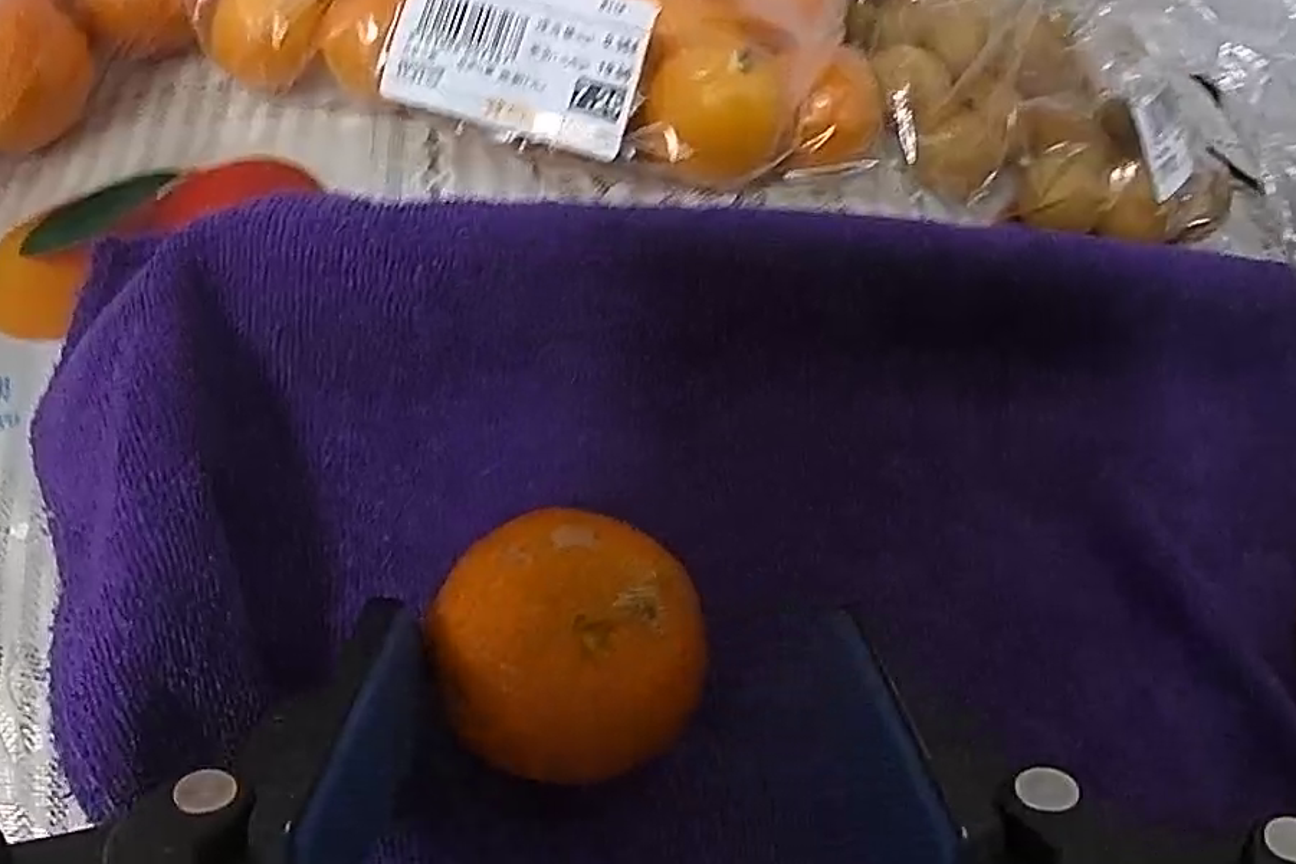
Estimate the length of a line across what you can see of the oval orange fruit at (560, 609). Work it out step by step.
Actual size ≈ 4.0 cm
Edges: (535, 512), (604, 780)
Apparent size = √((604 - 535)² + (780 - 512)²) = 277 px
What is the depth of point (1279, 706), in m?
0.154
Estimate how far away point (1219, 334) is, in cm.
18.6
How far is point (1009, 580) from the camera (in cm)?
16.5
